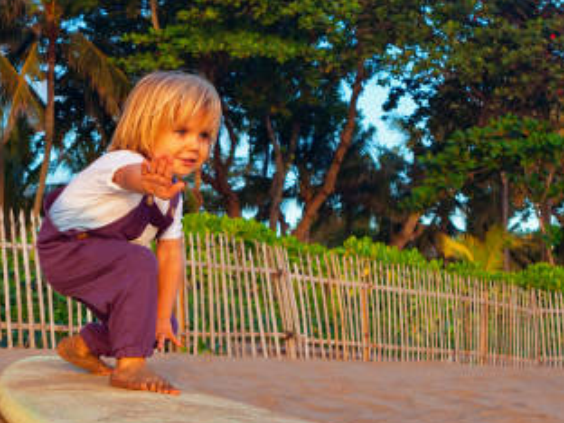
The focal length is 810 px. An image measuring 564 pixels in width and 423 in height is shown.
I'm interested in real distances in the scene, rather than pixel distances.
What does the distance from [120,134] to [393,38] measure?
1917cm

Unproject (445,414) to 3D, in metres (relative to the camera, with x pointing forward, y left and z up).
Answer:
(3.71, -0.76, -0.95)

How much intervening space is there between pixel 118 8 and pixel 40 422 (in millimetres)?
21775

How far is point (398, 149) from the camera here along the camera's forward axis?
1088 inches

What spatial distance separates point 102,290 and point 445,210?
82.9 ft

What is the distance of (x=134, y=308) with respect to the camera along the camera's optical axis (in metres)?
2.74

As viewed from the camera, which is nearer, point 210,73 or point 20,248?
point 20,248

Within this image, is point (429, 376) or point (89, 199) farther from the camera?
point (429, 376)

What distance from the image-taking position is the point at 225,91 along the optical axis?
2353 cm

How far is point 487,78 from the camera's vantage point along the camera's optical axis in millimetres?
21429

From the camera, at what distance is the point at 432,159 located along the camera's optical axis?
58.5ft

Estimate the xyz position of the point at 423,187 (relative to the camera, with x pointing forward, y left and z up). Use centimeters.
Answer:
(1827, -325, 56)

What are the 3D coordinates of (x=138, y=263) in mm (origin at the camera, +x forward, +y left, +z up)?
(2755, 471, -170)

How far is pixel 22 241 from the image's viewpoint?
24.3ft

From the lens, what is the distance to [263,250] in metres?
8.72

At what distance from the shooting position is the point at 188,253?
8196 mm

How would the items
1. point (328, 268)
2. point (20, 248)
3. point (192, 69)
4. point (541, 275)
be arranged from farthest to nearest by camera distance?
point (192, 69)
point (541, 275)
point (328, 268)
point (20, 248)

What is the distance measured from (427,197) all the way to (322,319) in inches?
381

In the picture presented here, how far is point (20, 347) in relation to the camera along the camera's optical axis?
710 cm

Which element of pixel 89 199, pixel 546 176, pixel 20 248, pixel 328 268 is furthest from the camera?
pixel 546 176

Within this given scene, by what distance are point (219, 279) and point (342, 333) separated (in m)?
1.68

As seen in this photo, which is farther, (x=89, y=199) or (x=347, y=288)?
(x=347, y=288)

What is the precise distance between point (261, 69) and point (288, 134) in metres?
4.32
